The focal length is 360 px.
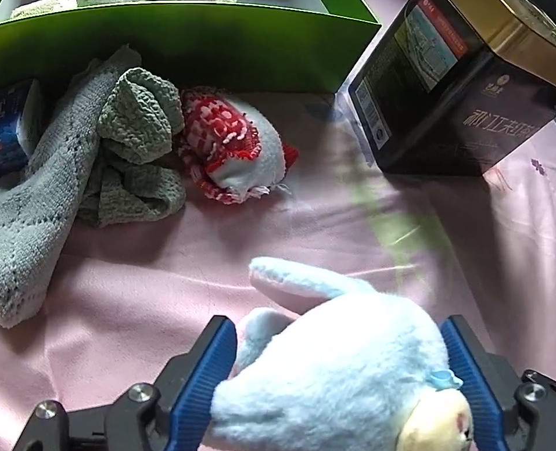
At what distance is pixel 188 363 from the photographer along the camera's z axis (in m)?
0.09

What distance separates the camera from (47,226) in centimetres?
13.1

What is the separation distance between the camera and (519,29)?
12.8cm

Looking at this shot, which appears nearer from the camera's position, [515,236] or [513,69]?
[513,69]

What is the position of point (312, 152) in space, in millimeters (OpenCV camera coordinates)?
(22, -47, 229)

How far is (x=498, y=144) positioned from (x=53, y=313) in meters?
0.31

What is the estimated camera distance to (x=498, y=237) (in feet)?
0.82

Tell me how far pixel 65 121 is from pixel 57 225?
4.9cm

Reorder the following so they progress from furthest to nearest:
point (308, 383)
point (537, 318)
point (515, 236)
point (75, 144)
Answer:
1. point (515, 236)
2. point (537, 318)
3. point (75, 144)
4. point (308, 383)

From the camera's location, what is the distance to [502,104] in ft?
0.60

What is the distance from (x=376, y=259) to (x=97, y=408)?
169 mm

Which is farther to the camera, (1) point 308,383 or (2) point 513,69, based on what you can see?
(2) point 513,69

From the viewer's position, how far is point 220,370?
10.0 centimetres

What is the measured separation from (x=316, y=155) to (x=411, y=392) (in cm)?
17.4

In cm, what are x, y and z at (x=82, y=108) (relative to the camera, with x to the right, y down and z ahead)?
(-9.4, -5.4, 14.3)

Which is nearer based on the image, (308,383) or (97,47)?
(308,383)

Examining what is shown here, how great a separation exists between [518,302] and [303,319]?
0.709 feet

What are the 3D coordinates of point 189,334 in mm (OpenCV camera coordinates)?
(-42, 49, 154)

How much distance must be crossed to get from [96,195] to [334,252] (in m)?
0.13

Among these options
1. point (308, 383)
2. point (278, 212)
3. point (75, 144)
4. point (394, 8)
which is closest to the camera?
point (308, 383)

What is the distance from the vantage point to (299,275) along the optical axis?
12.4 cm

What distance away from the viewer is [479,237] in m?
0.24

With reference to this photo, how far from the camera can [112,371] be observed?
136 millimetres
